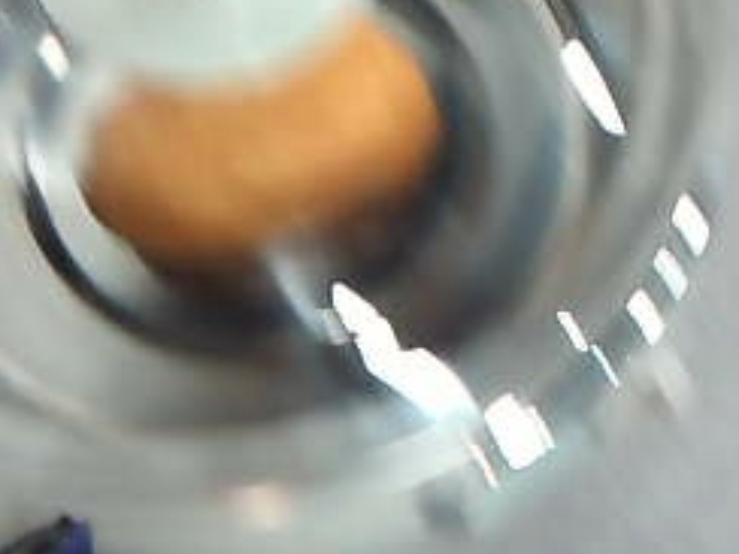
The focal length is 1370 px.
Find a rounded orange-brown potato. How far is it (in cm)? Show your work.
Pixel: (265, 140)
Endpoints: (92, 205), (435, 105)
Span in the image = √((435 - 92)² + (205 - 105)²) = 357 px
Physical span ≈ 9.9 cm
Distance = focal length · physical span / span in the image = 1370 · 9.9 / 357 = 38.0 cm
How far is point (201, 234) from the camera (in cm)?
38.1
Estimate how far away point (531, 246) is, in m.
0.405
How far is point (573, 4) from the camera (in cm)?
39.8
